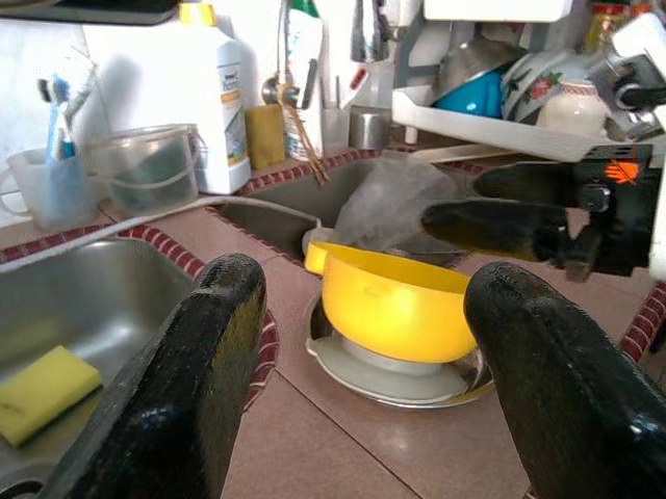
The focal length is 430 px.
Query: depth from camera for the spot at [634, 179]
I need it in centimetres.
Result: Looks like 18.3 centimetres.
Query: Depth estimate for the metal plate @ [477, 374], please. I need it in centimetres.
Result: 26.1 centimetres or so.
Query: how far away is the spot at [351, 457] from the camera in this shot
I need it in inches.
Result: Its depth is about 9.2 inches.
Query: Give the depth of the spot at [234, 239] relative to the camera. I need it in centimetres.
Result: 46.5 centimetres.
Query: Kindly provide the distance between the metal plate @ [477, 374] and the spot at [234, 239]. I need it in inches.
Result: About 11.8 inches.
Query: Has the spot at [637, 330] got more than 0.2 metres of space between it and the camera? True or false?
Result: true
